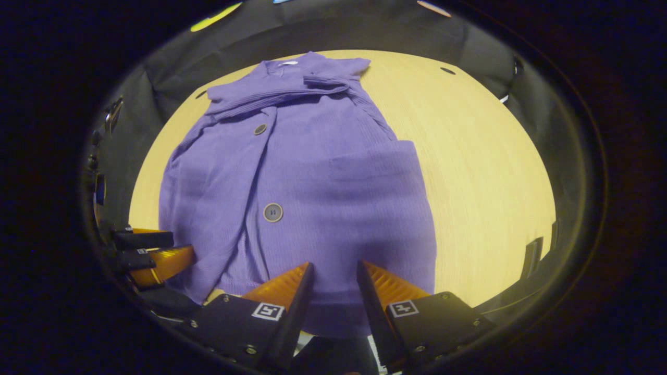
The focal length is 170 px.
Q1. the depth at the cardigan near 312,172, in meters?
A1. about 0.165 meters

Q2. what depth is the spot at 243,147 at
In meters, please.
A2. about 0.186 meters

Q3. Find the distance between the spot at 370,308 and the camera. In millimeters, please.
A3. about 84 millimeters

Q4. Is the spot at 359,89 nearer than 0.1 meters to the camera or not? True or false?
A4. false

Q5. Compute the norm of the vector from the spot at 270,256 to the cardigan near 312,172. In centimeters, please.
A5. about 10.3 centimeters

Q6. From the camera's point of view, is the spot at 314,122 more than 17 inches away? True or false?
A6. false

